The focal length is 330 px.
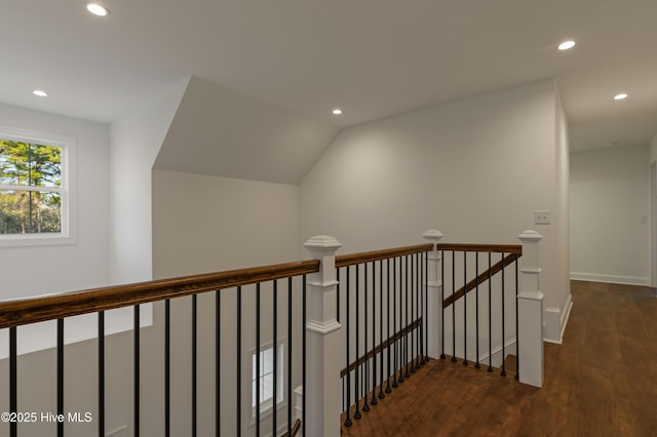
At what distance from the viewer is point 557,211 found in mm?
3176

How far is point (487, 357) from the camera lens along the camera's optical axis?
10.9ft

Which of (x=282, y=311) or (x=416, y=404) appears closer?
(x=416, y=404)

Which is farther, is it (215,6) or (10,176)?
(10,176)

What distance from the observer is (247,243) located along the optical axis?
468 cm

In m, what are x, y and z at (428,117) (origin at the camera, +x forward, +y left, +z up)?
(3.89, -1.17, 1.19)

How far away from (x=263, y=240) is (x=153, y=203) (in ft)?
5.33

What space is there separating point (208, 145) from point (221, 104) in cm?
58

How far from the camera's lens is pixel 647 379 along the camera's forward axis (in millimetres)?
2373

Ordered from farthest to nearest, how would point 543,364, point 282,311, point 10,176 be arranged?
point 282,311, point 10,176, point 543,364

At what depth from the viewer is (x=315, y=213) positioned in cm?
511

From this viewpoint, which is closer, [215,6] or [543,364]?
[215,6]

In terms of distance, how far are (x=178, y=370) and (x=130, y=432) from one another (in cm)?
67

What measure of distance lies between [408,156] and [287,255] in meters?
2.41

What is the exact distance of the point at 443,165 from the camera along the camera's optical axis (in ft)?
12.4

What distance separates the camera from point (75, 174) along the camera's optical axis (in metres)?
4.14

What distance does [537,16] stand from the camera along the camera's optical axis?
2.16 m

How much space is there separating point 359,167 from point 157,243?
2672 mm

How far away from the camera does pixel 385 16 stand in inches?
85.4

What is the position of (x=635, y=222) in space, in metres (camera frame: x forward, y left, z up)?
(5.51, -5.11, -0.06)

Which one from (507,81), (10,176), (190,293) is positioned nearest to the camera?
(190,293)

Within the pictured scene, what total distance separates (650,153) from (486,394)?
5.60 metres

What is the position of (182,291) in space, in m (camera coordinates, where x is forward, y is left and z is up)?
(1.11, 0.49, -0.25)
